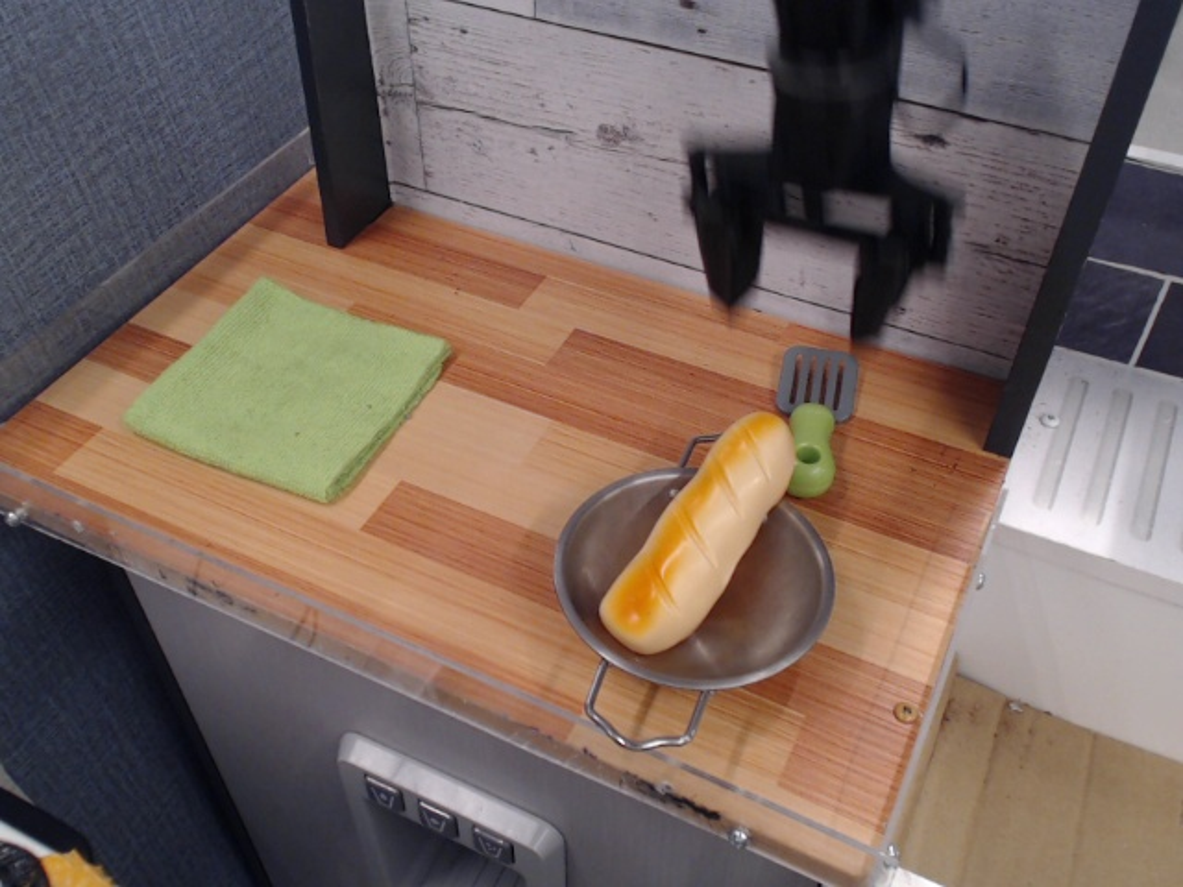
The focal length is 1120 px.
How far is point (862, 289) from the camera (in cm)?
40.5
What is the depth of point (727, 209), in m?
0.42
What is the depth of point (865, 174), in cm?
39.5
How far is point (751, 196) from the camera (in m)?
0.42
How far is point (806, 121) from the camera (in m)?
0.38
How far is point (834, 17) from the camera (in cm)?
34.6
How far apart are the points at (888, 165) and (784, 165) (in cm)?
3.9
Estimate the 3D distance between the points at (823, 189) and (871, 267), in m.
0.03
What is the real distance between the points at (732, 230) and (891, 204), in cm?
6.2
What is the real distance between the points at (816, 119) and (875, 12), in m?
0.04
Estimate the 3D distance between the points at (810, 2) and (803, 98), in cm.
3.2
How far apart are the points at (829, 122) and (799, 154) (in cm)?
1.7
